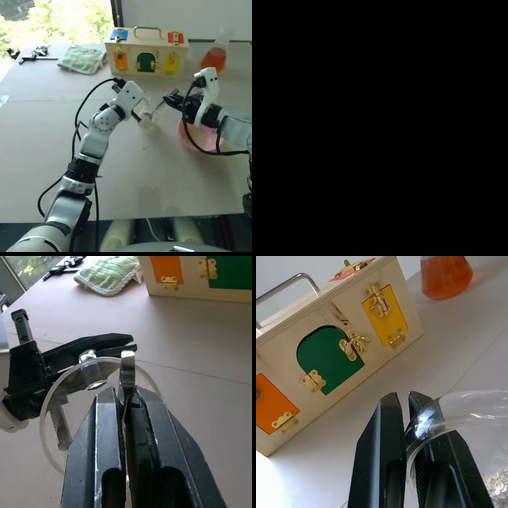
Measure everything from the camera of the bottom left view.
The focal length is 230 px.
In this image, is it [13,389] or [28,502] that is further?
[28,502]

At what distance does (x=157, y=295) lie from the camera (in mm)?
395

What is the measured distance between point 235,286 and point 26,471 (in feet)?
1.121

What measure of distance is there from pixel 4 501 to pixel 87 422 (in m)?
0.245

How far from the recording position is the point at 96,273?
487 millimetres

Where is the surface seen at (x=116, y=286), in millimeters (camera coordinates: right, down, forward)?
(-18, -184, 444)

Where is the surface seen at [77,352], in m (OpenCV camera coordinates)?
(-0.040, -0.024, 0.187)

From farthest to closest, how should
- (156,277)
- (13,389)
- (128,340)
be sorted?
(156,277), (128,340), (13,389)

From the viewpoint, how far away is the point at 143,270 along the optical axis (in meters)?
0.372

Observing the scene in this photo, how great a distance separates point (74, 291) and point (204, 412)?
0.427 metres

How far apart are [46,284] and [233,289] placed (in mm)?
520

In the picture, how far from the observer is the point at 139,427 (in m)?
0.071

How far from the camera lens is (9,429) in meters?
0.179

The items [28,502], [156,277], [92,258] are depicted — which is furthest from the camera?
[92,258]

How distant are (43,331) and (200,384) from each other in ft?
1.106

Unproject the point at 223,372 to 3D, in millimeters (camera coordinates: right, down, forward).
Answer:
(105, -10, 264)

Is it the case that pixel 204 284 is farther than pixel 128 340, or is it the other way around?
pixel 204 284

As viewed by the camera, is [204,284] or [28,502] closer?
[28,502]

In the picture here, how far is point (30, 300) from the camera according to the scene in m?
0.598

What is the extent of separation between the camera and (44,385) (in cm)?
17.0

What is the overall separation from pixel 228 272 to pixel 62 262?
54.3cm

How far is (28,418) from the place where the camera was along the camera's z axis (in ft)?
0.599

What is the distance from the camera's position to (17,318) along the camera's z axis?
196 mm
